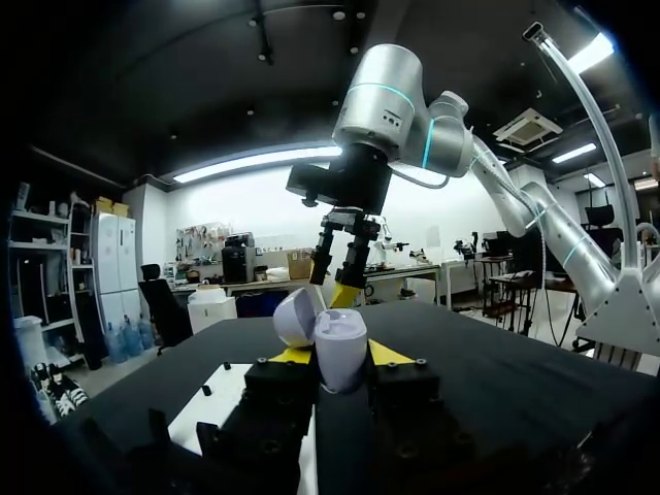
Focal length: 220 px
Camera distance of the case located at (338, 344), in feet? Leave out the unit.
0.3
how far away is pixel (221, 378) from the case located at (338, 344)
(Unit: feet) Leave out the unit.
0.9
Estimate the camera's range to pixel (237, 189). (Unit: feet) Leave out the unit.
10.2
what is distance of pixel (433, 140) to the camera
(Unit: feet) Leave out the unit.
0.9
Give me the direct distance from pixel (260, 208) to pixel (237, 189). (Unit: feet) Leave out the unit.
1.9
